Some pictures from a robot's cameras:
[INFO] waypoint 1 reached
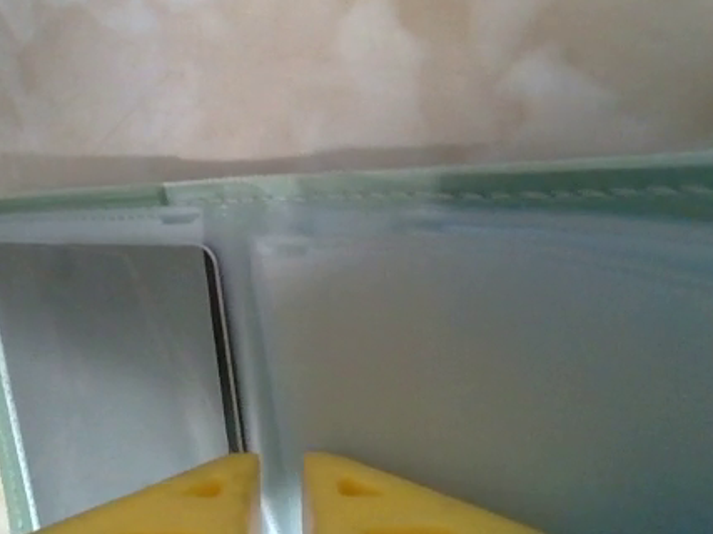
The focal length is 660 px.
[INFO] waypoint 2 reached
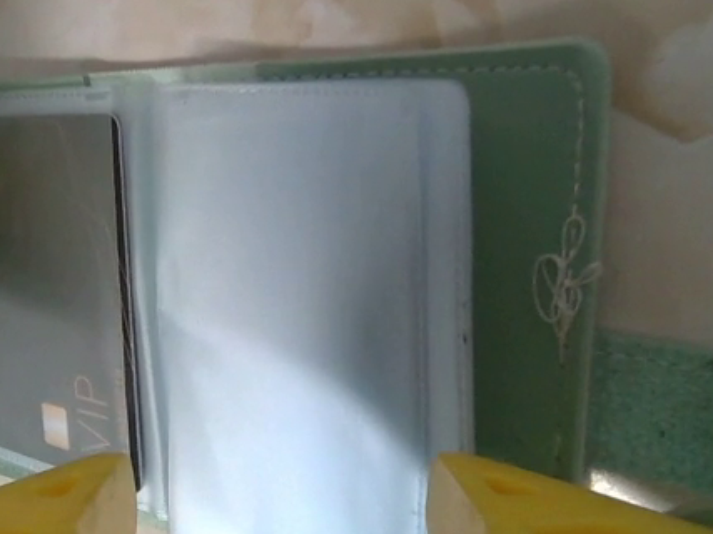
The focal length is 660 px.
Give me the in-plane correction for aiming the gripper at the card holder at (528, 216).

3.8 centimetres right, 3.2 centimetres up.

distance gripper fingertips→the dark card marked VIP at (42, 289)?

8.5 centimetres.

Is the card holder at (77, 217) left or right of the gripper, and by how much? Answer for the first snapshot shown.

3.5 centimetres left.

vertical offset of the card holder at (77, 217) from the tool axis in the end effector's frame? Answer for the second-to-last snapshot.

2.6 centimetres up.

